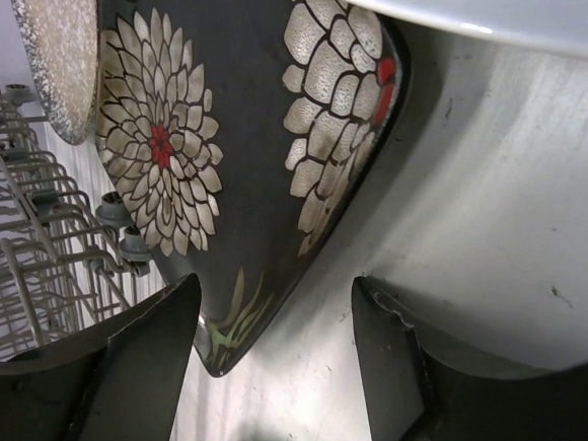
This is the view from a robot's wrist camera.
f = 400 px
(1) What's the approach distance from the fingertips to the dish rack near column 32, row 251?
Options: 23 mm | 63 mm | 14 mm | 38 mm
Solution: 63 mm
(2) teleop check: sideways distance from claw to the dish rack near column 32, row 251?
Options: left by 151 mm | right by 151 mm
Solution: left by 151 mm
